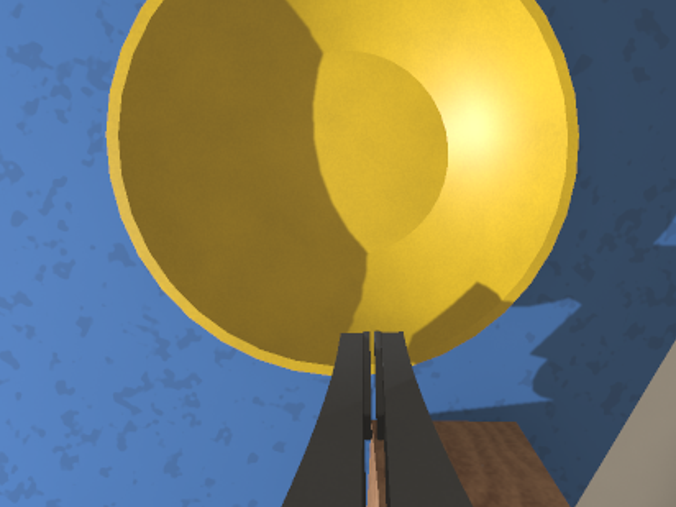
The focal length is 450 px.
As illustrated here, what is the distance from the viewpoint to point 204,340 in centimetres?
16.4

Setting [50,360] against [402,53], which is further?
[50,360]

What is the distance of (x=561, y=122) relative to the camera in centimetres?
11.5

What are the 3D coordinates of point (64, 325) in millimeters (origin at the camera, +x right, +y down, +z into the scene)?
(-94, 25, 164)

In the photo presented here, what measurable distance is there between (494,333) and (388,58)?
103 millimetres

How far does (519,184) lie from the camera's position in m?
0.130

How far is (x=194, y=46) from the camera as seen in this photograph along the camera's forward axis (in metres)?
0.124

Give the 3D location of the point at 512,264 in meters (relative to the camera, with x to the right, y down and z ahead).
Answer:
(0.051, 0.003, 0.127)

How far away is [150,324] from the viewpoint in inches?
6.43

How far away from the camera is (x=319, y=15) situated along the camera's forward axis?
0.429 ft

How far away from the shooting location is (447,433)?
0.161 metres

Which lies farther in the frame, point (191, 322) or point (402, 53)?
point (191, 322)

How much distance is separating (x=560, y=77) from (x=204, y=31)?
0.317 feet

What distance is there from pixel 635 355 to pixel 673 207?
0.056 meters

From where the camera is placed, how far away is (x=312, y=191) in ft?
0.486

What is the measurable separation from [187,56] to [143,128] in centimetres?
2.3

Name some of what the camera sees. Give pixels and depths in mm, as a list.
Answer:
- bowl (342, 135): 144 mm
